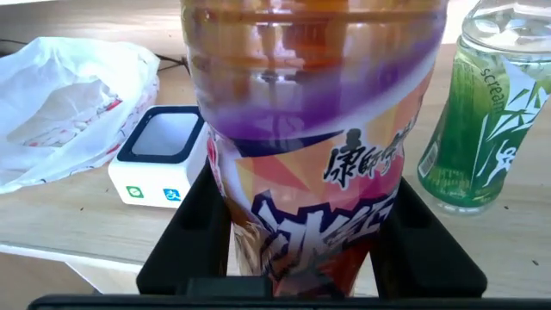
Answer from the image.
Query: Would the point at (170, 172) be farther from the viewpoint than the green bottle seen at (478, 129)?
(A) No
(B) Yes
Result: B
Query: how far away is the point at (520, 288) from the camera in this shot
(A) 39.2 centimetres
(B) 7.5 centimetres
(C) 13.0 centimetres
(D) 22.6 centimetres
Result: D
Query: What's the distance to the point at (126, 56) from the camera position?
(A) 103.3 centimetres
(B) 199.0 centimetres
(C) 53.6 centimetres
(D) 383.3 centimetres
Result: C
